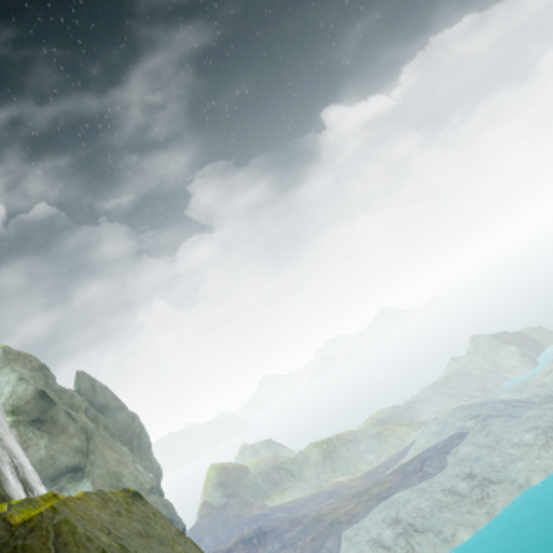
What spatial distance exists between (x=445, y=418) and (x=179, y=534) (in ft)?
199

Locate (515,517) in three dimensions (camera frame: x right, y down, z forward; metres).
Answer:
(16.56, 16.59, 51.14)

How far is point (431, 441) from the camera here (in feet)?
220

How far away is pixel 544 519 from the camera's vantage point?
164 ft

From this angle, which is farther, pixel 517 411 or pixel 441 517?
pixel 517 411

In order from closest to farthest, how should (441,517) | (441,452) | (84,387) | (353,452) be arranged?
(441,517) → (441,452) → (84,387) → (353,452)

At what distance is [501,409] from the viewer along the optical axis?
66.6m

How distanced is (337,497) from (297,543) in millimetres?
10192

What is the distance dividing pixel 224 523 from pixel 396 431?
24.0 meters

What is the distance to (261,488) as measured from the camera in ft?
267

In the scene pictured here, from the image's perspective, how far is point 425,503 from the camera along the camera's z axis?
5535 cm

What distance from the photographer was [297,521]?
65.2 meters

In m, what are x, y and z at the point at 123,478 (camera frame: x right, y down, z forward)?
(-14.87, 17.97, 56.94)

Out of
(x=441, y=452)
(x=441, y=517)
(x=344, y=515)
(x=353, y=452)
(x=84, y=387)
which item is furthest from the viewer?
(x=353, y=452)

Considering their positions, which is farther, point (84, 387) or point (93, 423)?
point (84, 387)

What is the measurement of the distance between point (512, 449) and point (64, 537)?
54395 mm

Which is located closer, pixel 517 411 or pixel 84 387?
pixel 517 411

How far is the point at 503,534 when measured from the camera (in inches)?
1969

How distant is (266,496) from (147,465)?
17233 millimetres

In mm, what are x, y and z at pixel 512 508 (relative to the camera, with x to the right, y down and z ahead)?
(16684, 16306, 52109)

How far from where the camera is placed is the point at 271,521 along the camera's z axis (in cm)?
6822

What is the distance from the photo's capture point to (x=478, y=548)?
49682 millimetres

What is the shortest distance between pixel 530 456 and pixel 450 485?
6.84m
